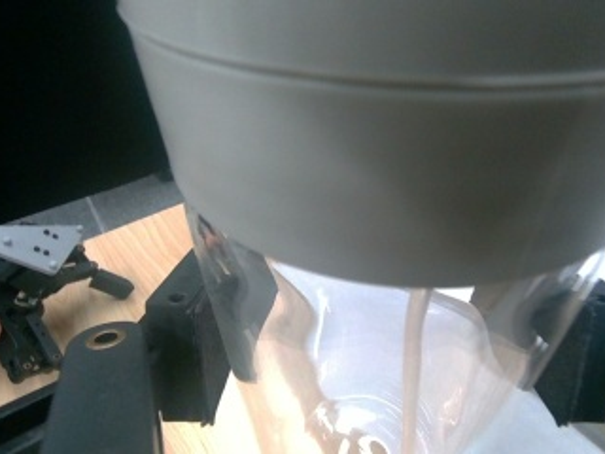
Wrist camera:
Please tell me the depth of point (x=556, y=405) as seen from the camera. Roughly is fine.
79 millimeters
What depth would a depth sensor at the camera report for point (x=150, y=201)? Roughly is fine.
1608 millimeters
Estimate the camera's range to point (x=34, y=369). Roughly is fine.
347 millimeters
